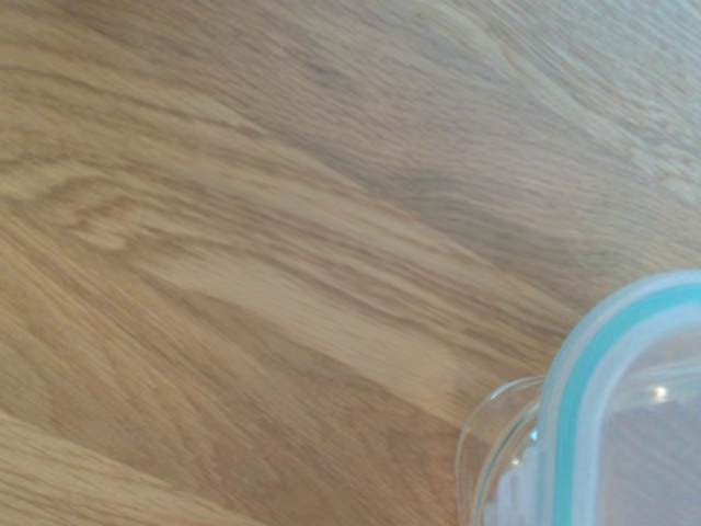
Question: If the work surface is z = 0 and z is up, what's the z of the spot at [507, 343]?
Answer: roughly 0.0 centimetres

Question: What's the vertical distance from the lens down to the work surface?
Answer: roughly 18.7 centimetres

